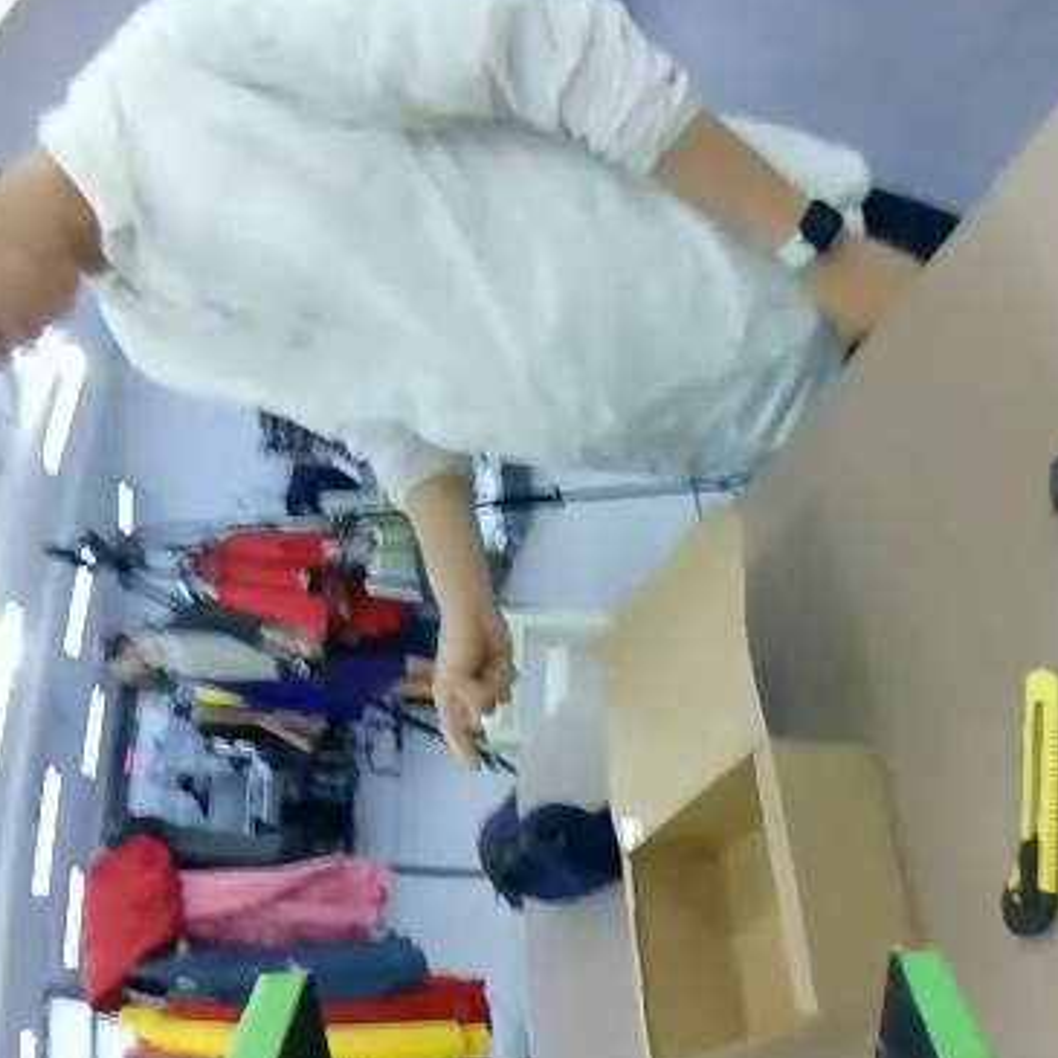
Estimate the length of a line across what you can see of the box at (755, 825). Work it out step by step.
Actual span: about 39.3 cm
Opposite edges: (712, 513), (786, 1050)
Apparent span = sqrt((786 - 712)^2 + (1050 - 513)^2) = 542 px
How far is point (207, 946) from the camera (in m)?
2.161
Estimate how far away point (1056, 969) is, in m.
0.519
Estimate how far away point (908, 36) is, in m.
1.999
